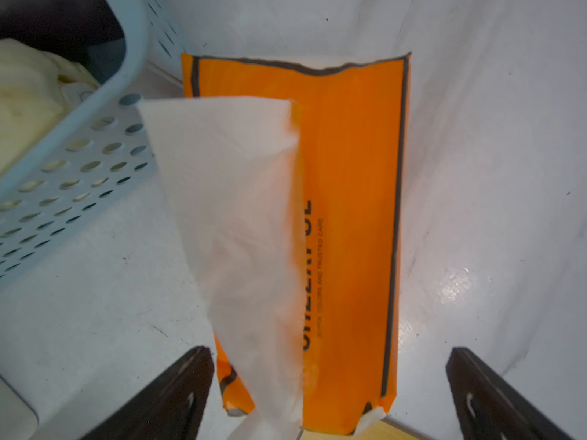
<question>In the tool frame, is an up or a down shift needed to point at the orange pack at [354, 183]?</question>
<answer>up</answer>
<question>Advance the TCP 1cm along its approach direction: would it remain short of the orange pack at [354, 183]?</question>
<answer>yes</answer>
